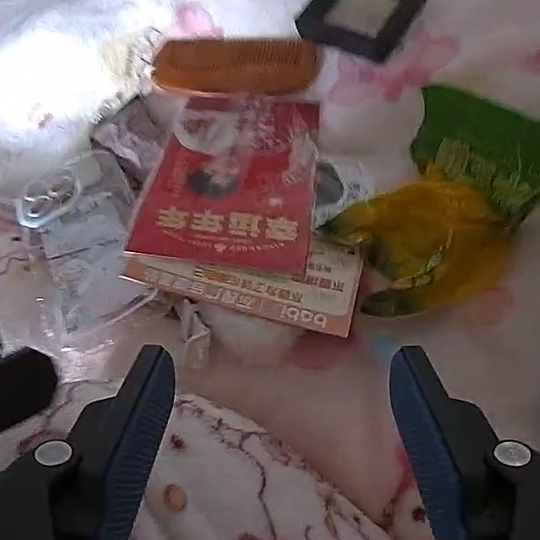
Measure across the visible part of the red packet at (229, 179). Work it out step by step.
Real span: about 8.7 cm
Endpoints: (157, 169), (313, 191)
Span in the image = sqrt((313 - 157)^2 + (191 - 169)^2) = 158 px
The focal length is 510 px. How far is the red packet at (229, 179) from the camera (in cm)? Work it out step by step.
Distance from the camera = focal length * real span / span in the image = 510 * 8.7 / 158 = 28.1 cm
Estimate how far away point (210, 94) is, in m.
0.33
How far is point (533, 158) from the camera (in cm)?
22.2
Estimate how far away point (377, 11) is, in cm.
32.1
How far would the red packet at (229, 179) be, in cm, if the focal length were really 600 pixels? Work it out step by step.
Distance from the camera = focal length * real span / span in the image = 600 * 8.7 / 158 = 33.0 cm
